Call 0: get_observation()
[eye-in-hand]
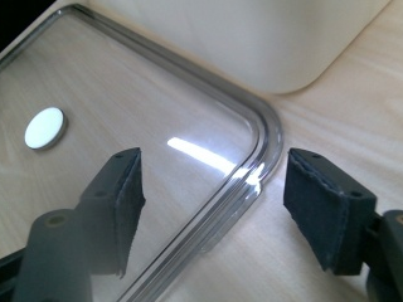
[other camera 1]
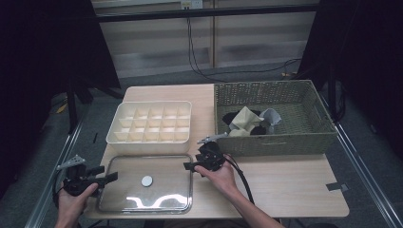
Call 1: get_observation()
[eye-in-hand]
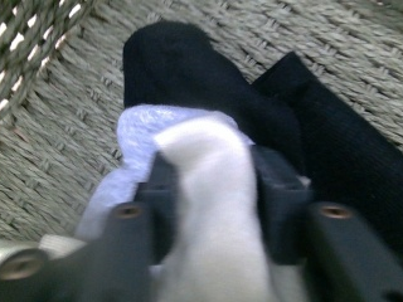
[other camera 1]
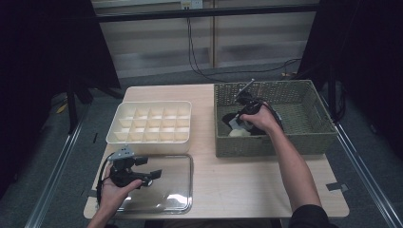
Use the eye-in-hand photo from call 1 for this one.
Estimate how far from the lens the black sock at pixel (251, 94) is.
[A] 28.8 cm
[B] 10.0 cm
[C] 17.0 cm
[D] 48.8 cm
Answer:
B
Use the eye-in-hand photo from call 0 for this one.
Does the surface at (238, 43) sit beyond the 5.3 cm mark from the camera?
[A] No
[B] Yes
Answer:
B
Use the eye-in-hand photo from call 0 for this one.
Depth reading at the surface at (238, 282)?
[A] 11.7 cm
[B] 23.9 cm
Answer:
A
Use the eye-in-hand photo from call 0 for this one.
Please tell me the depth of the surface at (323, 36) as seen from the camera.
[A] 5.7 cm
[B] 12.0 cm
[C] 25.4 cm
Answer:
B
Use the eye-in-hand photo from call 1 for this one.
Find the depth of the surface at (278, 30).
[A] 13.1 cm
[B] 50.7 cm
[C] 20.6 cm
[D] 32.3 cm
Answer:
A
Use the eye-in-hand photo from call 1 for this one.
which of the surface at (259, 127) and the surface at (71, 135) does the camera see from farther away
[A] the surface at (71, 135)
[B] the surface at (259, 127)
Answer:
A
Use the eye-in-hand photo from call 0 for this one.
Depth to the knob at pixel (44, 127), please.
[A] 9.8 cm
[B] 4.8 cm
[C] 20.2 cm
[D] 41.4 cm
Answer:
C
